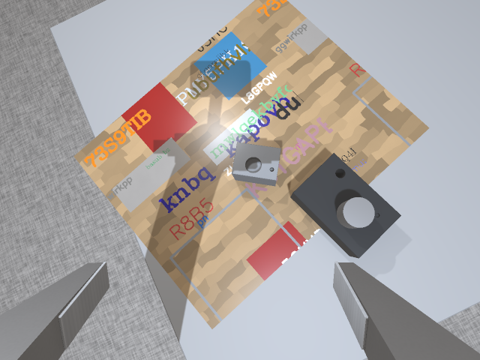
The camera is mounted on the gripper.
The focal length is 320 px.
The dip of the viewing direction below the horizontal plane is 79°.
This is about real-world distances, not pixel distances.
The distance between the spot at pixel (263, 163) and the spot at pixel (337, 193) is 11 centimetres.
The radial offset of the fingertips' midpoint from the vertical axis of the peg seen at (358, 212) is 14 centimetres.
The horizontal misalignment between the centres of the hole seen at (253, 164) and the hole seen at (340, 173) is 12 centimetres.
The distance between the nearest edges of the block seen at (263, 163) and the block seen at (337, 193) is 3 centimetres.
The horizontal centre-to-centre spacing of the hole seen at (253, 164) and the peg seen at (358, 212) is 15 centimetres.
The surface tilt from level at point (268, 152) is 0°.
